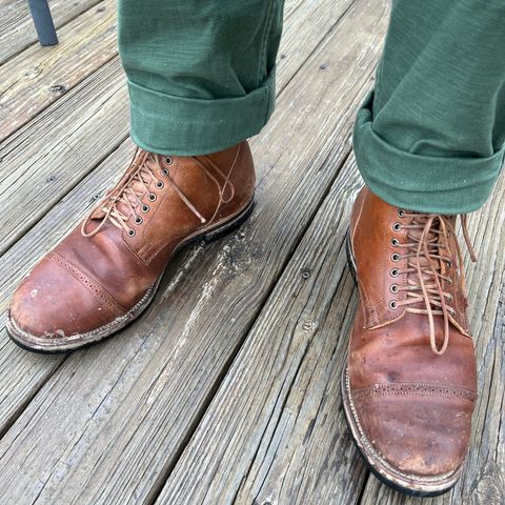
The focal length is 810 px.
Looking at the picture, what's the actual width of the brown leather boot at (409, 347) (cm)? 11.0 centimeters
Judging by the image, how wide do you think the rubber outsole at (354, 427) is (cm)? 10.4 centimeters
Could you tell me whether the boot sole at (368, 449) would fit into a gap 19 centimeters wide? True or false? true
